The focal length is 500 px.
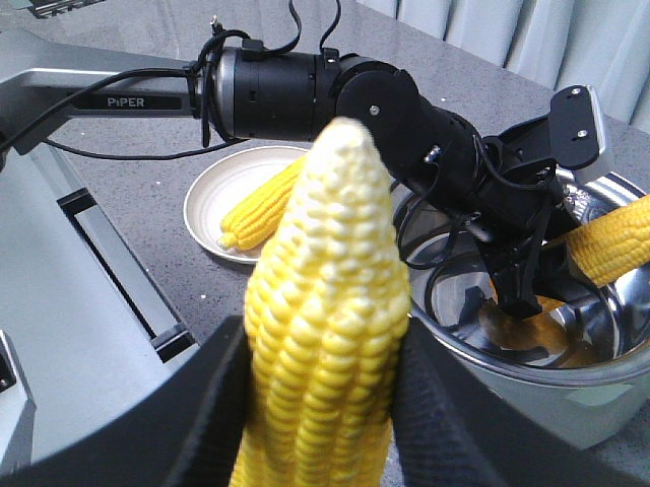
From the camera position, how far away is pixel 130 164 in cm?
69.5

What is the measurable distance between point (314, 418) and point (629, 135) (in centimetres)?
73.1

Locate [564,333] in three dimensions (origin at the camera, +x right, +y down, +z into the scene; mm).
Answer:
(210, 93, 443)

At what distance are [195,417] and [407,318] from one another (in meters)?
0.05

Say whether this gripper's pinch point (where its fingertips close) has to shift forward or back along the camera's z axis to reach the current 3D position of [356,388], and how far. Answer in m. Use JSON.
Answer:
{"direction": "back", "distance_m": 0.019}

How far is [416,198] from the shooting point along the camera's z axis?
45.0 centimetres

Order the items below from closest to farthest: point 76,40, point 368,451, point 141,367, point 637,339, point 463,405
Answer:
point 463,405
point 368,451
point 637,339
point 76,40
point 141,367

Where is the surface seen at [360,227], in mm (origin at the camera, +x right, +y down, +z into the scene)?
(7, 0, 94)

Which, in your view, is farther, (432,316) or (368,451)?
(432,316)

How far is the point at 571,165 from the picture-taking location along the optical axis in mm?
304

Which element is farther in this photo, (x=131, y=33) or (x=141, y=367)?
(x=141, y=367)

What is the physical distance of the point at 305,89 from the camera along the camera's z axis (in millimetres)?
300

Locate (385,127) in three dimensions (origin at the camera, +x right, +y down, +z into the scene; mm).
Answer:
(38, -61, 307)

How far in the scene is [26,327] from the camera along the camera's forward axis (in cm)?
146.6

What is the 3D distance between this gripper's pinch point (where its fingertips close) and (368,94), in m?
0.21

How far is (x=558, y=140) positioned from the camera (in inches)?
12.34

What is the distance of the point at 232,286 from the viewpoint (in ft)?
1.76

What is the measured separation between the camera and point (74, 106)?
30.2 cm

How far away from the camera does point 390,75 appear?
301 mm

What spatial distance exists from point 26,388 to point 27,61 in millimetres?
307

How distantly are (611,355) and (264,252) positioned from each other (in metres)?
0.39

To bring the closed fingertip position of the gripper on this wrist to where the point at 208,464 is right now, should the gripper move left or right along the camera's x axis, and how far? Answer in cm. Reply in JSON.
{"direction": "left", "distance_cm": 1.7}

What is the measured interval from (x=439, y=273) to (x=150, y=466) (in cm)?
43.8

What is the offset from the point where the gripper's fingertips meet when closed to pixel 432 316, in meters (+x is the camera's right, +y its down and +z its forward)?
(0.097, 0.049, 0.328)

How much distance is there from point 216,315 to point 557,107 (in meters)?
0.36

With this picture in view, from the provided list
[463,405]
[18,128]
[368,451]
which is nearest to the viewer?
[463,405]

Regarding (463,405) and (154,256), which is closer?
(463,405)
